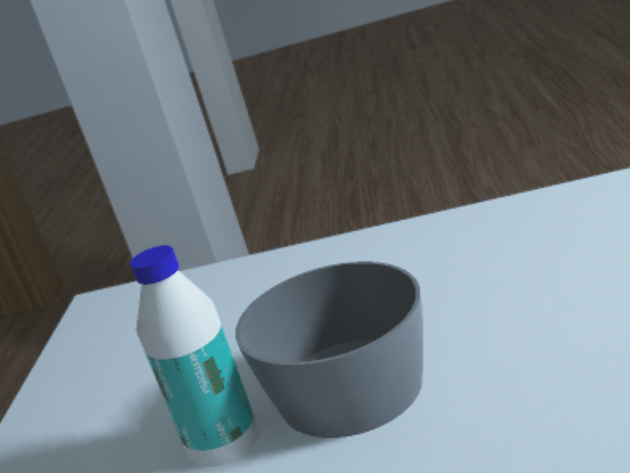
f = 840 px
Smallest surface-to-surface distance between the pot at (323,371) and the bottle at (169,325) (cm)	0.6
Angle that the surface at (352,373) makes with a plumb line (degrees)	8
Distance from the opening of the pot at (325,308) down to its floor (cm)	6.4
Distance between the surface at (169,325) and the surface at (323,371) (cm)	10.6
